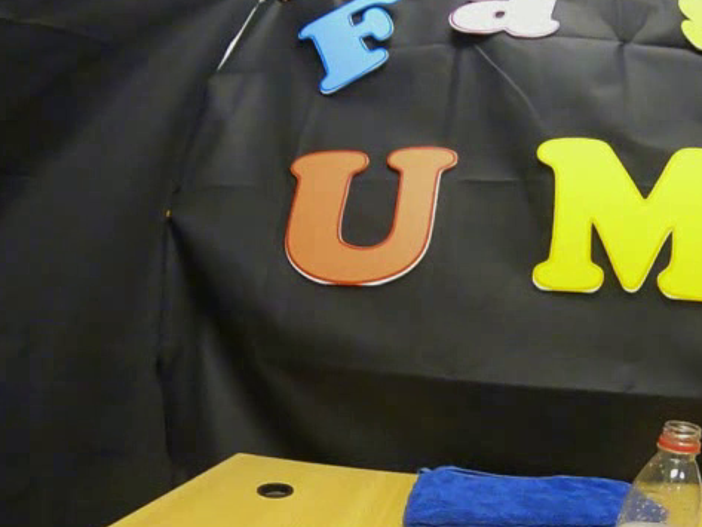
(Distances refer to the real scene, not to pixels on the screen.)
The distance separating the spot at pixel (319, 230) and the spot at pixel (558, 172) is roughly 42.5 centimetres.
From where the picture was taken, the spot at pixel (628, 109) is about 70.6 centimetres away.
The real-world distance between the spot at pixel (628, 109) and the spot at pixel (238, 221) is approximately 74.8 centimetres.
The distance from the camera to the spot at pixel (558, 172) is 71.9 centimetres.
Looking through the camera, the spot at pixel (238, 221) is about 91.2 centimetres away.
The spot at pixel (296, 177) sits 92.6 centimetres from the camera.
